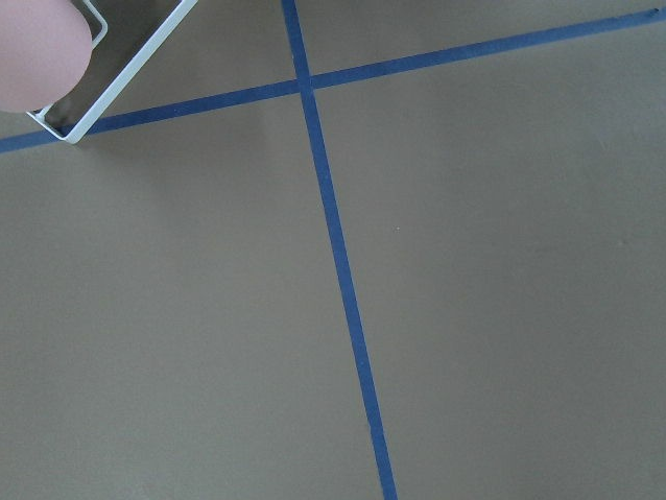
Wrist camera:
**If I'm looking through this camera, how far away is the spot at column 510, row 195?**
I'd estimate 14.0 inches.

**Depth reading at the spot at column 351, row 439?**
Depth: 14.0 inches.

**Tell me the distance between the spot at column 211, row 419 and the spot at column 444, row 38.**
Best guess: 12.7 inches.

**Taking 30 inches as the threshold, is the spot at column 338, row 146 beyond it from the camera? Write 1 for yes and 0 for no.**
0

**Depth of the spot at column 597, row 458 from the viewer?**
It's 14.2 inches away.

**Estimate the distance that separates the spot at column 23, row 375 and the spot at column 351, row 439.**
Roughly 9.5 inches in a straight line.

